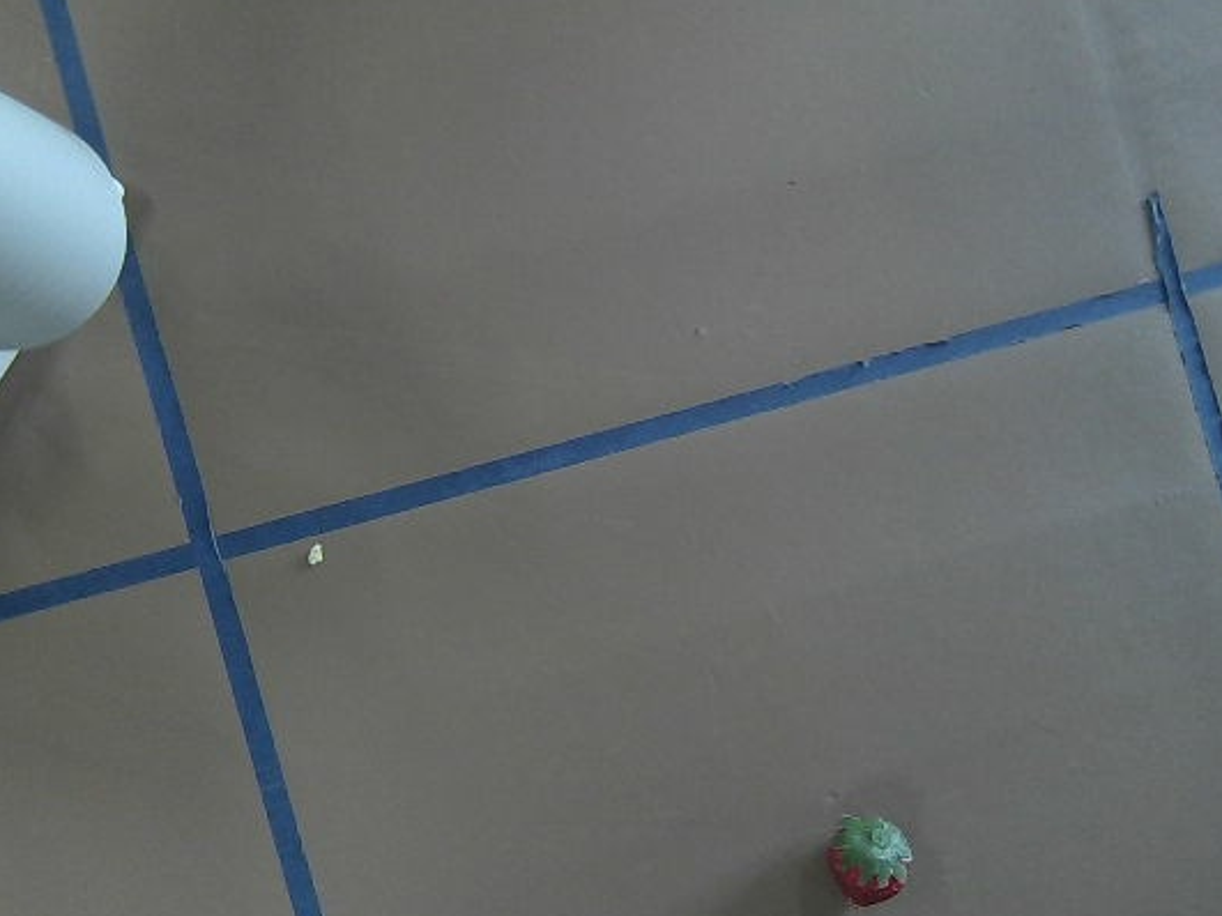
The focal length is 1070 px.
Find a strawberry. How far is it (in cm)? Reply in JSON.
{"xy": [868, 855], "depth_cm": 39.3}
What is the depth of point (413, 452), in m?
0.413
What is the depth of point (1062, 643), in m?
0.431
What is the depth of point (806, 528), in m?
0.424
